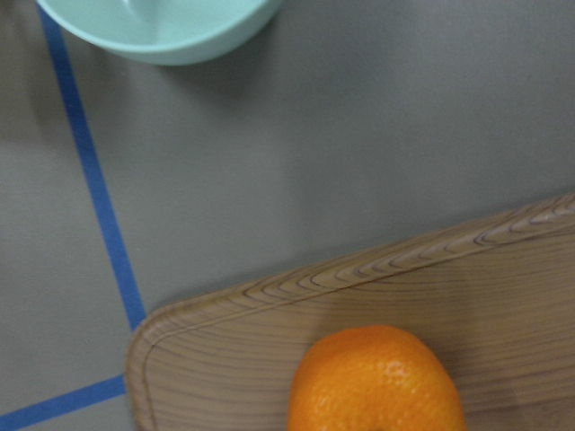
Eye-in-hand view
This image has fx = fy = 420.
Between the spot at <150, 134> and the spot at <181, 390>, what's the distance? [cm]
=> Roughly 13.4 centimeters.
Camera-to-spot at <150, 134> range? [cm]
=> Roughly 22.6 centimeters.
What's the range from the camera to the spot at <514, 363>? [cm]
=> Roughly 19.8 centimeters.
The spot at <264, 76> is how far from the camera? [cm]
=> Roughly 22.3 centimeters.
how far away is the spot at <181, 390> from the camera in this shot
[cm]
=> Roughly 20.9 centimeters.
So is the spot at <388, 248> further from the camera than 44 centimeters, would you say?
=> No.
